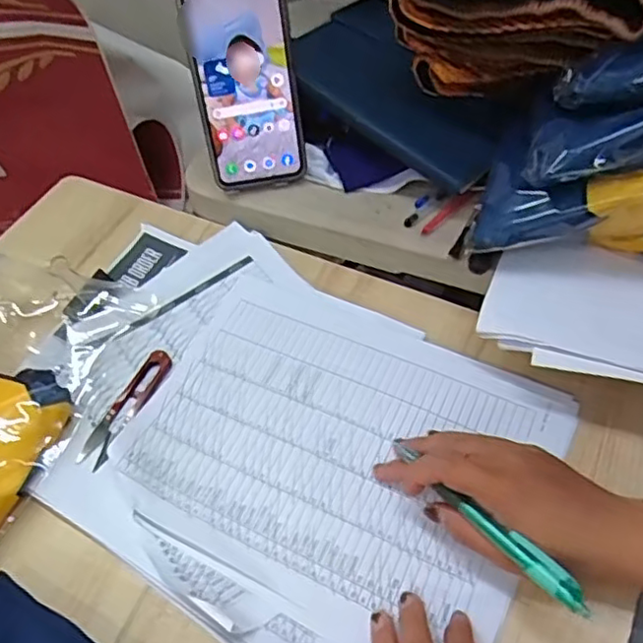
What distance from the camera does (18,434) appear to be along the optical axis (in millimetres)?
428

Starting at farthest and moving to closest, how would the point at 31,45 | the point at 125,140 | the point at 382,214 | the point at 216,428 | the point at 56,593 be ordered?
the point at 125,140, the point at 31,45, the point at 382,214, the point at 216,428, the point at 56,593

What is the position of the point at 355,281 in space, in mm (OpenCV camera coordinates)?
(29, -35, 549)

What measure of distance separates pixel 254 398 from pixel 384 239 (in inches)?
6.55

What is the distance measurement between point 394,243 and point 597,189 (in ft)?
0.50

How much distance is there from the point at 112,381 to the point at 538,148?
13.71 inches

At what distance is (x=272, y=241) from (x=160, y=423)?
7.86 inches

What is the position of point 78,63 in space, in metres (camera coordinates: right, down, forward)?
(-0.407, -0.430, 1.042)

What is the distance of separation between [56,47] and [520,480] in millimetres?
1015

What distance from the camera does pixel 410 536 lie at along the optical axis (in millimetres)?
405

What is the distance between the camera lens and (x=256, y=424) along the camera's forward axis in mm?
455

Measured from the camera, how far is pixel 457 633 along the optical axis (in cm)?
34.9

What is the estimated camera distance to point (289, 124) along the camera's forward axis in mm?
538

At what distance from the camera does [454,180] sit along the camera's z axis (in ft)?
1.65

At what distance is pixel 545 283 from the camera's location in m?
0.46

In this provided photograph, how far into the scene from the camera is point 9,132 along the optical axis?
1.22 metres

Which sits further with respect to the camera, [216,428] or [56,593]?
[216,428]

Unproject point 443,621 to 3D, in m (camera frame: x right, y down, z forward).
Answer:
(0.073, 0.181, 0.377)

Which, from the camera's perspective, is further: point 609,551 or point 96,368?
point 96,368

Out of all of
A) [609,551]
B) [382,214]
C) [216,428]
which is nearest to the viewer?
[609,551]

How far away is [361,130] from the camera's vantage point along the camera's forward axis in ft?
1.74

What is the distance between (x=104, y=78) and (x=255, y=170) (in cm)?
63.7

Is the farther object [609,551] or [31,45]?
[31,45]
